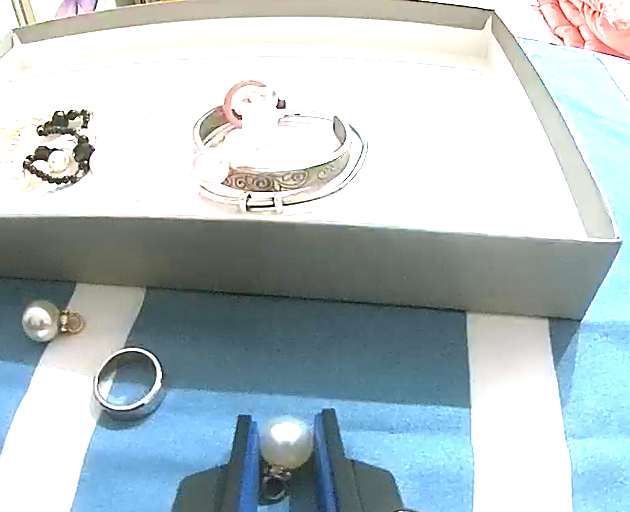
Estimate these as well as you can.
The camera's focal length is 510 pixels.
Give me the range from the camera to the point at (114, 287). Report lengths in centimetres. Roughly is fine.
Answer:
around 16 cm
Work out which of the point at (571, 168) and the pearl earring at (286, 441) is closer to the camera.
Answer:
the pearl earring at (286, 441)
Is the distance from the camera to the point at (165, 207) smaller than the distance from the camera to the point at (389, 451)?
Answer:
no
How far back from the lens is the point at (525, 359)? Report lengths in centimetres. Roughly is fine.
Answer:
around 14 cm
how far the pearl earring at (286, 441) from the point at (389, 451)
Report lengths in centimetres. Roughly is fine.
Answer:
around 3 cm
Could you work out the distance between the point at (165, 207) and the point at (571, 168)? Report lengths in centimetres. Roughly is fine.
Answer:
around 15 cm
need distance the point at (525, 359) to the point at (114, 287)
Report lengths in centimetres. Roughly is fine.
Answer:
around 13 cm
